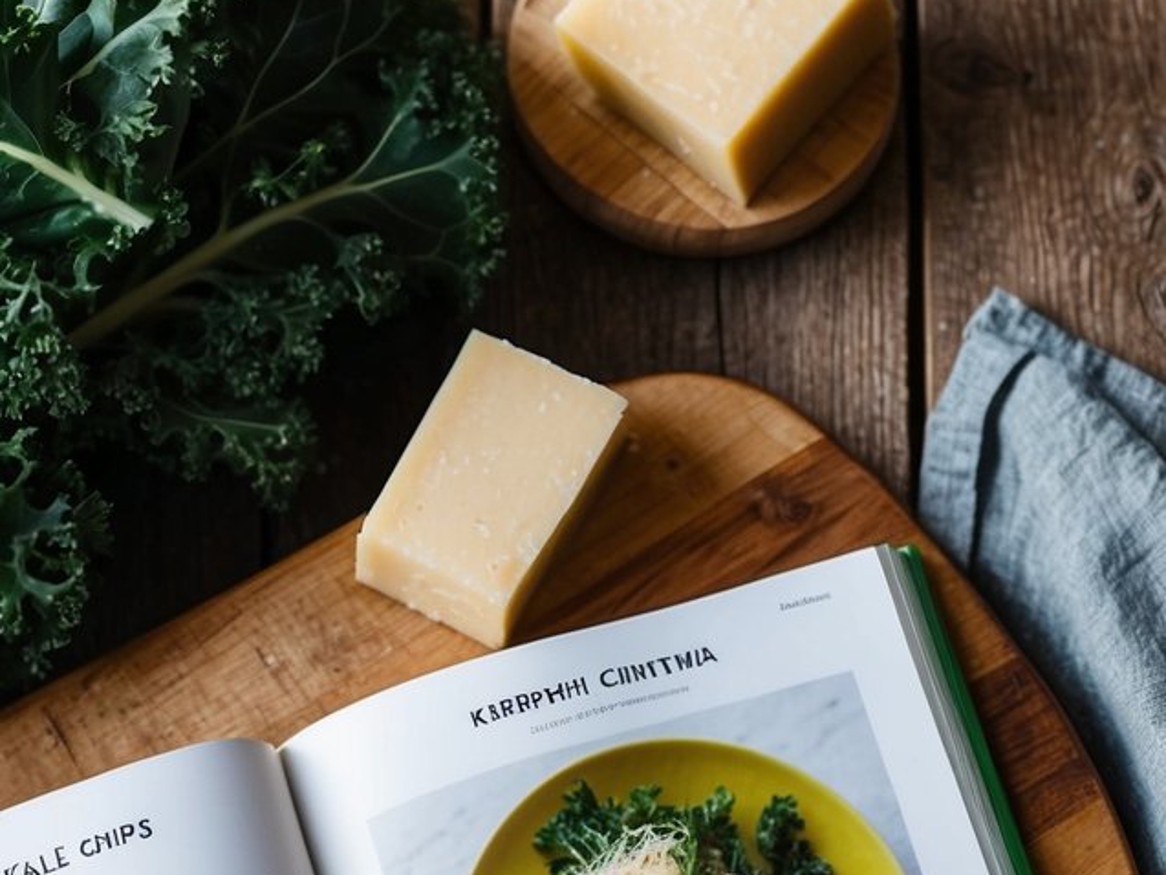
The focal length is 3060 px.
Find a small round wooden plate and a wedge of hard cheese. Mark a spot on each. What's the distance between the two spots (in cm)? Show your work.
Small round wooden plate: at (650, 169), depth ~ 106.1 cm
Wedge of hard cheese: at (729, 22), depth ~ 102.7 cm
Gap across the image ~ 4.9 cm
Depth gap = 106.1 - 102.7 = 3.4 cm
Total distance = sqrt(gap across the image**2 + depth gap**2) = sqrt(4.9**2 + 3.4**2) = 6.0 cm
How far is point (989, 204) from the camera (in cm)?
108.1
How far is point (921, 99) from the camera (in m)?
1.09
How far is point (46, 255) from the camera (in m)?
0.97
